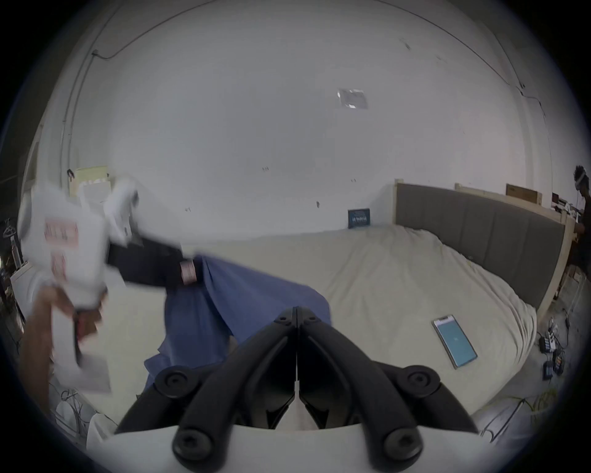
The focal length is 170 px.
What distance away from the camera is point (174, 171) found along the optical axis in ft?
3.529

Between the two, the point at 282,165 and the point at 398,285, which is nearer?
the point at 398,285

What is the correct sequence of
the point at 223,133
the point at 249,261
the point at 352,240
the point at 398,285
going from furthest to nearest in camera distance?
the point at 223,133 > the point at 352,240 > the point at 249,261 > the point at 398,285

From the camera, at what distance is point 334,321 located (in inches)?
16.47

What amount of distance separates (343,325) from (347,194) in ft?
3.263

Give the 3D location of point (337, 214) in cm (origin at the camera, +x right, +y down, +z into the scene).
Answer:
(30.9, -16.3, 124.5)

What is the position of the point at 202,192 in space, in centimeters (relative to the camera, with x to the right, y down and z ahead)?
(-68.0, -32.9, 114.1)

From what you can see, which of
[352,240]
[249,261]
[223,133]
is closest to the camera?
[249,261]

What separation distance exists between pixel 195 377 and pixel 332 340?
2.46 inches

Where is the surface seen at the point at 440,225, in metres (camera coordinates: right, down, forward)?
(0.732, -0.057, 0.688)

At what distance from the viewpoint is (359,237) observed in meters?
0.972

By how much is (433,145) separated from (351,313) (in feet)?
5.266

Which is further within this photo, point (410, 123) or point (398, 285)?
point (410, 123)

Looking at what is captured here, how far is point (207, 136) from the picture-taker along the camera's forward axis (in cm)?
101.9

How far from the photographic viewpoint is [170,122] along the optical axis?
3.101 ft

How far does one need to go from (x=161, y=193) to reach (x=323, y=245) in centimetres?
130.6

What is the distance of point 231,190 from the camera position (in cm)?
115.2

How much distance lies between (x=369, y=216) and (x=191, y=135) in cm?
148.3

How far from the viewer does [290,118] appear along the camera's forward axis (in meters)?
1.022

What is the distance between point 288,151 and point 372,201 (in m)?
0.720

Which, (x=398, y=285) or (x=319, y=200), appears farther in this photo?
(x=319, y=200)

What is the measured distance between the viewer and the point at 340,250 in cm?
83.2

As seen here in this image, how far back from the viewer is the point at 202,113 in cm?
95.9
